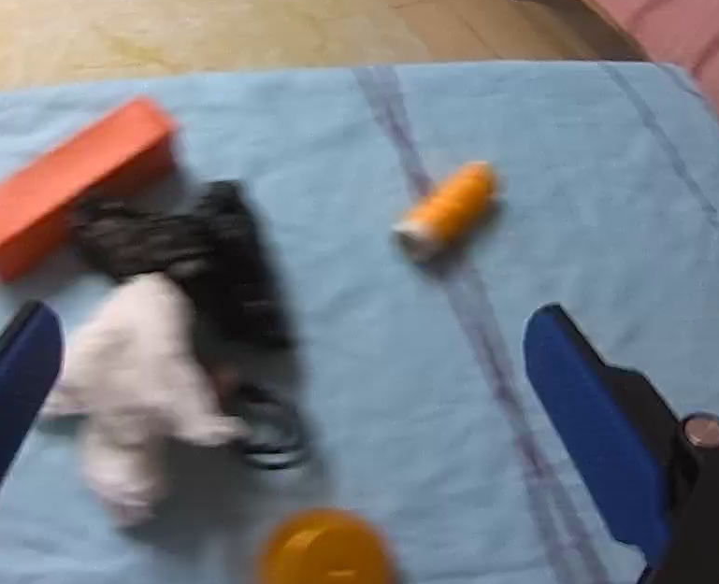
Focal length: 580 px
- measured distance the orange box at (68, 200) to the round orange lid at (325, 569): 6 inches
- the orange box at (68, 200) depth (from camera): 7 inches
- the blue cloth at (611, 223) / the small orange bottle at (447, 209) distance: 4 inches
- the small orange bottle at (447, 209) minus the black crumpled wrapper at (199, 261) depth: 2 inches
- proximity winner the round orange lid at (325, 569) vs the blue cloth at (611, 223): the round orange lid
- point-to-point distance the white crumpled tissue at (143, 373)–the black crumpled wrapper at (199, 261): 2 inches
- depth at the white crumpled tissue at (143, 373): 5 inches
- deeper object, point (266, 63) vs point (142, 337): point (266, 63)
